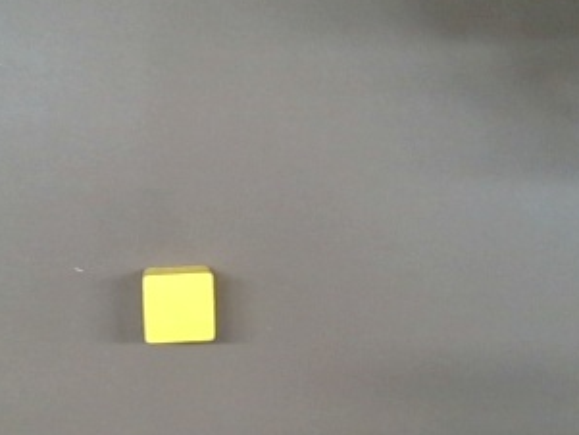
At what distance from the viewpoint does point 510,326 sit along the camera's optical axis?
0.604 metres

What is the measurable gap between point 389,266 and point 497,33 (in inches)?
7.42

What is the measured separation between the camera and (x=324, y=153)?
0.577 m

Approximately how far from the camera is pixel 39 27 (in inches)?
21.36

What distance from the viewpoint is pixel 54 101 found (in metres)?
0.546

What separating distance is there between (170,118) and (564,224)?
1.022 feet

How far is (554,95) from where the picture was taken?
599mm

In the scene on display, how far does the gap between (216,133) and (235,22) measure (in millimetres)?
82

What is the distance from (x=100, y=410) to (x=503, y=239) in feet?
1.110

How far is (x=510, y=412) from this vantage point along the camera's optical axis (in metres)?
0.608

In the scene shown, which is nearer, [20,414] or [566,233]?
[20,414]

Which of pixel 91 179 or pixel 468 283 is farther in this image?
pixel 468 283

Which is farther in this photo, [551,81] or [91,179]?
[551,81]

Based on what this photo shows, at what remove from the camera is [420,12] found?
22.89 inches

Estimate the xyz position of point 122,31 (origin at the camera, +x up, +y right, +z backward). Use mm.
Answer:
(137, -124, -551)

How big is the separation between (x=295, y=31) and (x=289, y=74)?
1.21 inches

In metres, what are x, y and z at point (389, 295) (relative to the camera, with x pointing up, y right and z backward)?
(-0.061, 0.076, -0.590)

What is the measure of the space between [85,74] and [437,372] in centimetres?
35.5

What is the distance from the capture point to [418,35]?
582 millimetres

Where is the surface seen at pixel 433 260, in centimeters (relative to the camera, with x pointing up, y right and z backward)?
(-3.4, 10.9, -59.3)

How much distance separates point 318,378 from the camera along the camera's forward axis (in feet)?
1.921
